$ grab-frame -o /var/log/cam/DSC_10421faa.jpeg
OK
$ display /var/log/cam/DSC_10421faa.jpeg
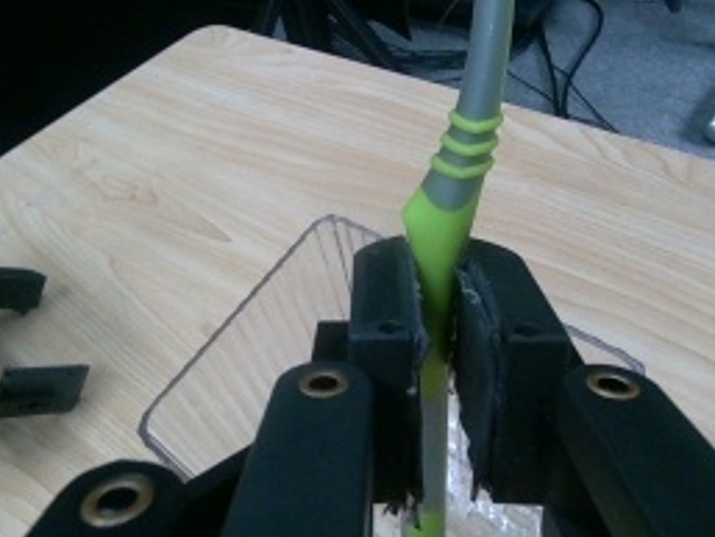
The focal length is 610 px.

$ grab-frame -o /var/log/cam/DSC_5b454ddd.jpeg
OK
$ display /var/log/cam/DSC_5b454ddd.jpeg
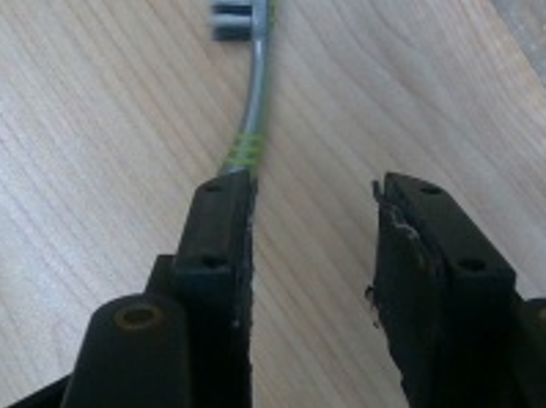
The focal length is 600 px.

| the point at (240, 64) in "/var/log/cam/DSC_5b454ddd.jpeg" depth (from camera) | 17cm. |
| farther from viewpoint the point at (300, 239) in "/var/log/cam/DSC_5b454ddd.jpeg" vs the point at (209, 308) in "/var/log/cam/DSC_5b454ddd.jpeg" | The point at (300, 239) in "/var/log/cam/DSC_5b454ddd.jpeg". |
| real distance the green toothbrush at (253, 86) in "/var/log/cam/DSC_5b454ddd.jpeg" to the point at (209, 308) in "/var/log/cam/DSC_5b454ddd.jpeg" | 10cm. |
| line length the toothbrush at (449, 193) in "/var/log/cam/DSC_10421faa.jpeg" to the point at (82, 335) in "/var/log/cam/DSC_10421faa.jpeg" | 31cm. |
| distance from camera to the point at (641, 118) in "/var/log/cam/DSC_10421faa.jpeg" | 134cm. |
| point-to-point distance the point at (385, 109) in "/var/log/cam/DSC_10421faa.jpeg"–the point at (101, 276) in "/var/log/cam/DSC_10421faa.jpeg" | 22cm. |
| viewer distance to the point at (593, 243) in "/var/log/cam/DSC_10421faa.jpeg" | 32cm. |
